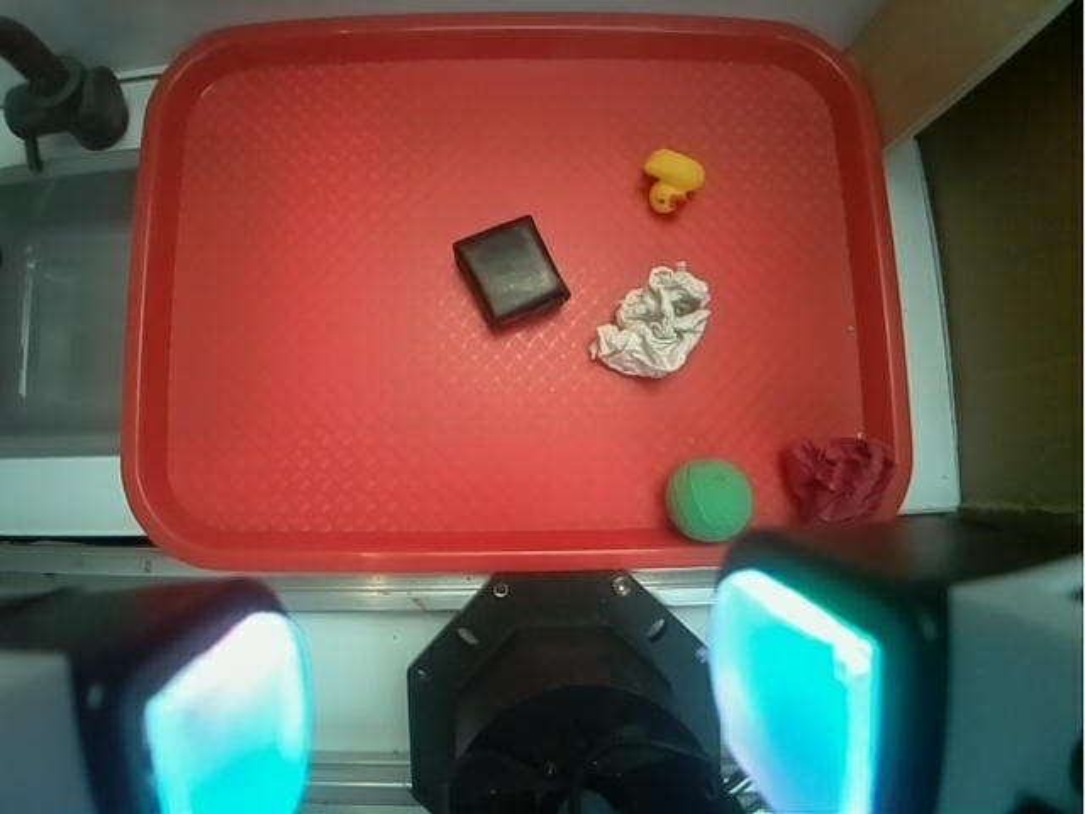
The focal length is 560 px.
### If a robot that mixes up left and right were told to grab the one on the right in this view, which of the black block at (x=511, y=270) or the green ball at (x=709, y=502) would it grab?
the black block

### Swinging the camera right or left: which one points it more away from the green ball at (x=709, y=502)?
left

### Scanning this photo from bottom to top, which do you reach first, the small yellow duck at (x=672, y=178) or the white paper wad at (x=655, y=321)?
the white paper wad

